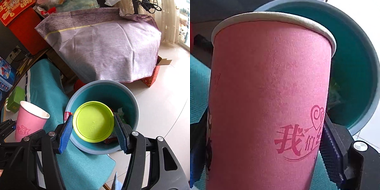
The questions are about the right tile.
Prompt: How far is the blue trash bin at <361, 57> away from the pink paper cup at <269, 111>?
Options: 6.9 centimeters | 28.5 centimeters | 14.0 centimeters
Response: 28.5 centimeters

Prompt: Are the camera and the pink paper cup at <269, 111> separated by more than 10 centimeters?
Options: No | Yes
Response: No

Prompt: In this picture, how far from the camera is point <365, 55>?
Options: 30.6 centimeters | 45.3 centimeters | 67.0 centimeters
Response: 30.6 centimeters

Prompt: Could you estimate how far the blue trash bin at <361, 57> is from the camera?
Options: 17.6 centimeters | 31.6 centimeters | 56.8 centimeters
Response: 31.6 centimeters

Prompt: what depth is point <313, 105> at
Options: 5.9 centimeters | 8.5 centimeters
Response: 8.5 centimeters

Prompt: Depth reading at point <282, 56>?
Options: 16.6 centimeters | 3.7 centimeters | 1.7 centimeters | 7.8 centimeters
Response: 7.8 centimeters

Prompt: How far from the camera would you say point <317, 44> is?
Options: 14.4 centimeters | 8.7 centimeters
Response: 8.7 centimeters

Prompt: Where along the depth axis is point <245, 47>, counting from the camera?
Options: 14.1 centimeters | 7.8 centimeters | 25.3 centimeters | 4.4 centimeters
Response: 7.8 centimeters

